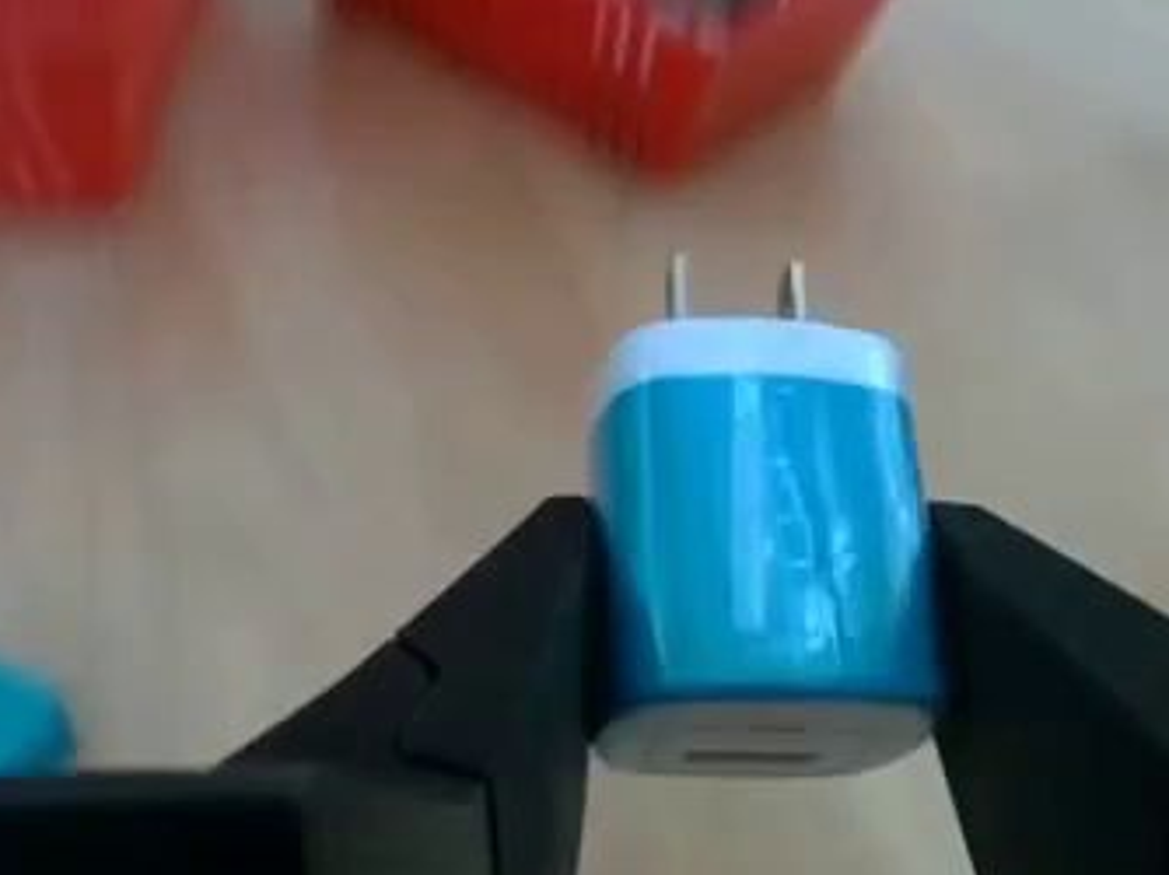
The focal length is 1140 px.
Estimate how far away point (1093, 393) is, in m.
0.25
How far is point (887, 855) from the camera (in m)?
0.17
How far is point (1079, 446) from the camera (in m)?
0.24
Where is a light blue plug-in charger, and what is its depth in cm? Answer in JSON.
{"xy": [771, 677], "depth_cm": 8.3}
